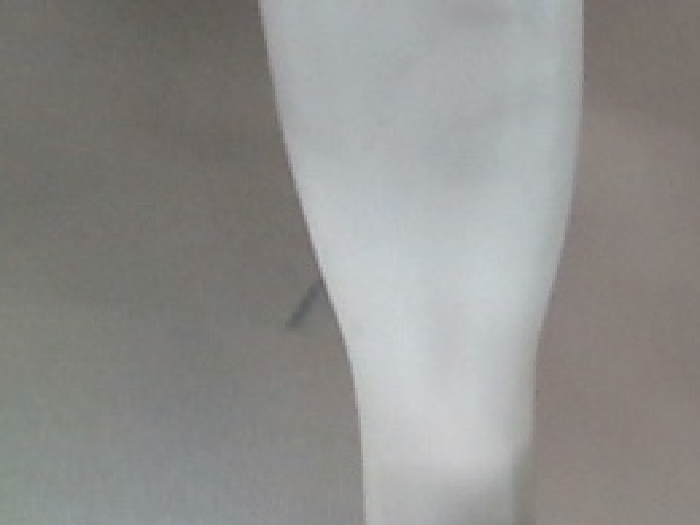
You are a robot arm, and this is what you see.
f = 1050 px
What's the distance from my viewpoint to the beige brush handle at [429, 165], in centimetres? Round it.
Roughly 13 centimetres from the viewpoint.
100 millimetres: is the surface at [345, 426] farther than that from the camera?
yep
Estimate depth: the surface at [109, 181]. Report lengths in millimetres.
Maybe 272 millimetres.
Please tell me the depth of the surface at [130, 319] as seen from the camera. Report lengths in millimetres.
Maybe 295 millimetres.
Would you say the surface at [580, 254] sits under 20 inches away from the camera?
yep
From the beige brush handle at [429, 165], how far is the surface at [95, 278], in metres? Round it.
That's roughly 0.18 metres.
